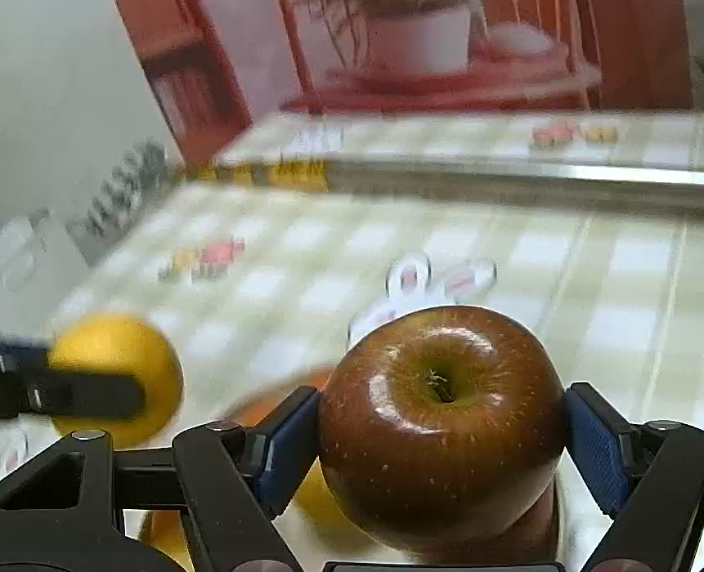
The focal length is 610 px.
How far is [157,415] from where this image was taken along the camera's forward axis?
0.711ft

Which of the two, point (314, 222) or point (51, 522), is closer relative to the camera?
point (51, 522)

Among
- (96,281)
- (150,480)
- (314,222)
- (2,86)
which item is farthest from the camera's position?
(2,86)

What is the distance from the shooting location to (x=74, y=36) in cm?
128.4

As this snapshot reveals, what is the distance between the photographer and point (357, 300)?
0.406 m

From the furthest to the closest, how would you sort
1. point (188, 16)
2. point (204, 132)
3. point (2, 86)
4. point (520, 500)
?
1. point (2, 86)
2. point (204, 132)
3. point (188, 16)
4. point (520, 500)

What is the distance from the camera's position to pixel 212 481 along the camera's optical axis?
8.3cm

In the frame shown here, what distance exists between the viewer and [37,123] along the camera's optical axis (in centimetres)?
139.3

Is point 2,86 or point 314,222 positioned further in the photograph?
point 2,86

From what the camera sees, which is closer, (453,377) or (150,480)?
(150,480)

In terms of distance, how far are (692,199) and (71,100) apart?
1.439 meters

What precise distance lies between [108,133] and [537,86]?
3.593 feet

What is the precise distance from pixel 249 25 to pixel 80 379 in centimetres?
75.5

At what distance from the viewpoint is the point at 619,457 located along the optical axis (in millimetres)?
93

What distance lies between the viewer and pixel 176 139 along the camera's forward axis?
1.047 m

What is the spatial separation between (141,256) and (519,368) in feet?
1.656

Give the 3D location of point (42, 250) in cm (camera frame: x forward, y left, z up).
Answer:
(124.1, 69.1, 6.9)

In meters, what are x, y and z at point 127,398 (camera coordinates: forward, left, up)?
(0.203, 0.079, -0.039)

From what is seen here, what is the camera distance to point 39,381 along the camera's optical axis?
0.188 m

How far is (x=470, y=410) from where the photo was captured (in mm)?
116

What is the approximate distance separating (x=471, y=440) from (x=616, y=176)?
1.038ft

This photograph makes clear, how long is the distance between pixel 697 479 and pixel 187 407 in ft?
1.133

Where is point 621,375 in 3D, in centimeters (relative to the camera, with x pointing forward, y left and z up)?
(28.5, -13.3, -4.6)
